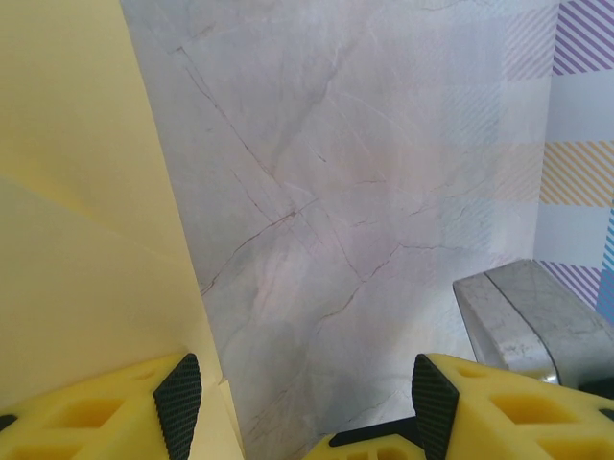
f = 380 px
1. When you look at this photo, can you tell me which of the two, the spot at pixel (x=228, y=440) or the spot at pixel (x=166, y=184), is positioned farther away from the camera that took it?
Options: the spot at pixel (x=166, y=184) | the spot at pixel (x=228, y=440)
the spot at pixel (x=228, y=440)
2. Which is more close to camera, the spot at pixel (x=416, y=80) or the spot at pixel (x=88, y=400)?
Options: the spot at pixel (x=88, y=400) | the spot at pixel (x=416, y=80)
the spot at pixel (x=88, y=400)
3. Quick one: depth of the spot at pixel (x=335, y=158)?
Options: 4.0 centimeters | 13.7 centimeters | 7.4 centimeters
13.7 centimeters
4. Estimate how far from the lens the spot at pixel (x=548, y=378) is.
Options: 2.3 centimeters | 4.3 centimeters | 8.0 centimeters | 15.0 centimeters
8.0 centimeters
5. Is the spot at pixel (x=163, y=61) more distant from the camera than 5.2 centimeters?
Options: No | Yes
Yes
